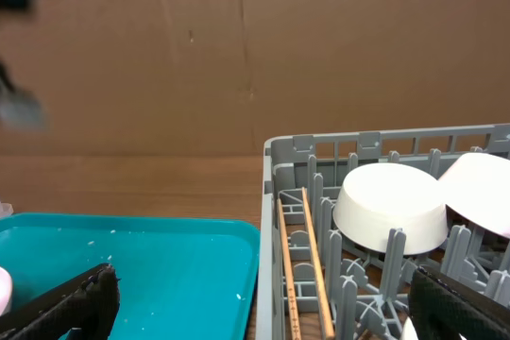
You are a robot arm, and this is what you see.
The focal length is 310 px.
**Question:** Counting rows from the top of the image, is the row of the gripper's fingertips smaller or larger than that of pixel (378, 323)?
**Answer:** smaller

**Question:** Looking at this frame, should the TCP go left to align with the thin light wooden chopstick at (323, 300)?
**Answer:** nope

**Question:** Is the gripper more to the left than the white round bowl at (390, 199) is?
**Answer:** yep

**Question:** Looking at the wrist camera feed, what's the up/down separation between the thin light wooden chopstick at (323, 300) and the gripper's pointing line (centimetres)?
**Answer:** 14.0 cm down

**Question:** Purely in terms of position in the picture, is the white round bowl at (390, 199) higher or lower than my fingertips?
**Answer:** higher

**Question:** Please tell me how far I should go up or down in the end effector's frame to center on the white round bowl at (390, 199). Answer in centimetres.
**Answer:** 7.6 cm down

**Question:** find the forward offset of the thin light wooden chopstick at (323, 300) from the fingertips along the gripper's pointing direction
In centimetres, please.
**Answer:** about 11.9 cm

